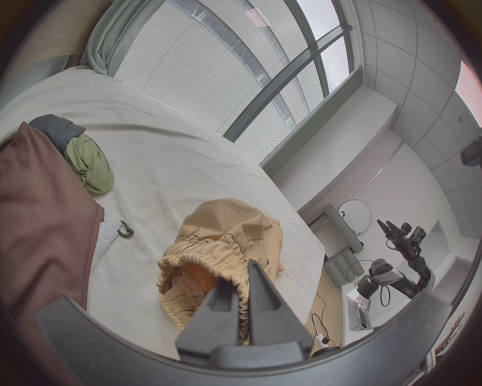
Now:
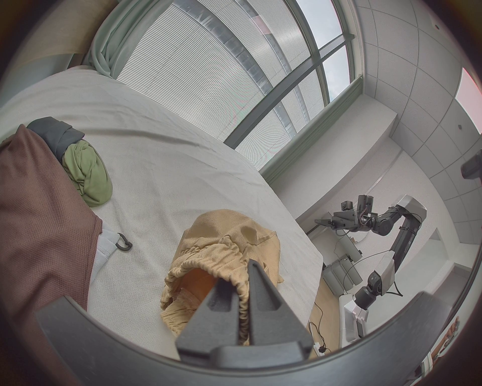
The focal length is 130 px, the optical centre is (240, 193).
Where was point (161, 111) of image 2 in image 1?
[159, 106]
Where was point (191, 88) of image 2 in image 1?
[189, 83]
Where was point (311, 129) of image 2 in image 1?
[311, 121]
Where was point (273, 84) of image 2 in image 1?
[271, 77]
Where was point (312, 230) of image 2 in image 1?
[313, 223]
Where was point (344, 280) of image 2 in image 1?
[347, 272]
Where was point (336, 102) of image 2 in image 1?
[335, 93]
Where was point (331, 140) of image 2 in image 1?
[331, 131]
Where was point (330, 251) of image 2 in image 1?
[332, 243]
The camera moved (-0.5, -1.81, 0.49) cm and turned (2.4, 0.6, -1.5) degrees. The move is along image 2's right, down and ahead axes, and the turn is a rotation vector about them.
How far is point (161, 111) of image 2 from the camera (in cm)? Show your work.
Match in image 1: (159, 106)
Lens distortion: too large to triangulate
Depth by eye ≈ 67.6 cm
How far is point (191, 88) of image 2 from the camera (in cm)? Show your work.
Match in image 1: (189, 83)
Lens distortion: too large to triangulate
Depth by eye ≈ 88.1 cm
